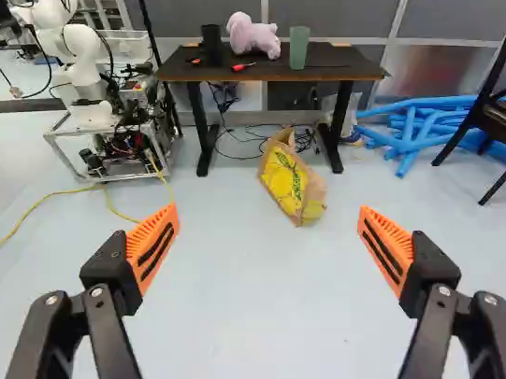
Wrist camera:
Question: Need to know how long the bag @ 292,183 is before moving on. (in cm) Leave out the unit.
Answer: 47.3

Question: Could you estimate how far the table leg @ 331,136 is from the camera? (in cm) Leave out the unit.
Answer: 151.3

Question: Estimate the camera's range to the black container @ 210,31. (in cm) Leave out the unit.
Answer: 98.4

